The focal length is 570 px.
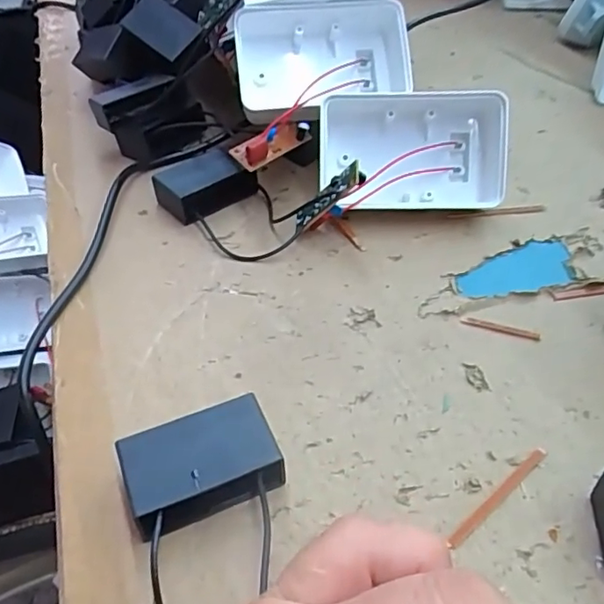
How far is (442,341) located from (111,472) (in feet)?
0.447

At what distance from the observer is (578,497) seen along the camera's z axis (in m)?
0.184

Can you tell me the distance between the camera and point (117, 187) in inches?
12.31

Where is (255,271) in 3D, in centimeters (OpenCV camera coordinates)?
(-2.2, -1.4, 27.0)

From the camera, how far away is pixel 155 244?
11.24 inches

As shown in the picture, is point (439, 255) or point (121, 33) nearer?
point (439, 255)

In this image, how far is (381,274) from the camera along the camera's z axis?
265 millimetres

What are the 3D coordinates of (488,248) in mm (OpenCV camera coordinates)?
(91, -26, 276)

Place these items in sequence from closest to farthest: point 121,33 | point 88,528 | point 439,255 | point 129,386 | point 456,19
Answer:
point 88,528 < point 129,386 < point 439,255 < point 121,33 < point 456,19

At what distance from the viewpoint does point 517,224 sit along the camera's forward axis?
0.289 metres

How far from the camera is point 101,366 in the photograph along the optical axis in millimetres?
227

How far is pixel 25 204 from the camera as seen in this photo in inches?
17.77

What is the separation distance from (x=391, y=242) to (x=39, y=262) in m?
0.288

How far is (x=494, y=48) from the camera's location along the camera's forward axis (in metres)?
0.444

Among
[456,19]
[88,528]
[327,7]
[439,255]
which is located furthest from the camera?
[456,19]

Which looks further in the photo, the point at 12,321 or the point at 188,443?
the point at 12,321

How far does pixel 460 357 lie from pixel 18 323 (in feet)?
1.181

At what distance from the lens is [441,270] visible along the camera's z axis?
264 millimetres

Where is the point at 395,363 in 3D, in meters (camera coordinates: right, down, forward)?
(0.037, 0.025, 0.226)

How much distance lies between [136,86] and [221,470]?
0.254 m

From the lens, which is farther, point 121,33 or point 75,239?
point 121,33

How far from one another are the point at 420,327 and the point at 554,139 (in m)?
0.191

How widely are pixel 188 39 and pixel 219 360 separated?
210mm
